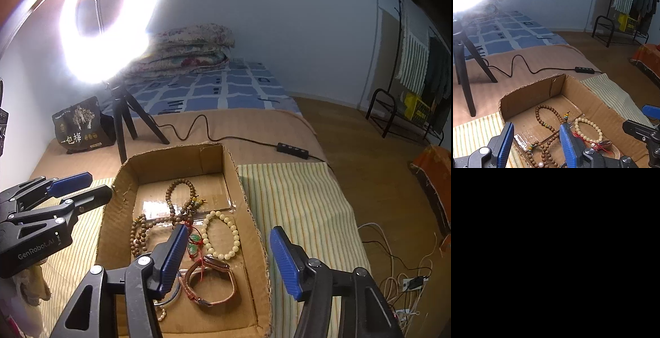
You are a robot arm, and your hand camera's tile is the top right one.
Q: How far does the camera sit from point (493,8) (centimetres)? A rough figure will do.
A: 77 cm
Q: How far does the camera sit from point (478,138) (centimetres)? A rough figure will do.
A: 20 cm
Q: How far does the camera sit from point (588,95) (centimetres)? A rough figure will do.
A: 27 cm
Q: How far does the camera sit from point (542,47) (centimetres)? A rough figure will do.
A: 52 cm
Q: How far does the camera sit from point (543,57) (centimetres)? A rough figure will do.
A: 45 cm
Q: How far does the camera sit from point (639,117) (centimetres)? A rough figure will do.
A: 32 cm
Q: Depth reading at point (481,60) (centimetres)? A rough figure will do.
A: 26 cm
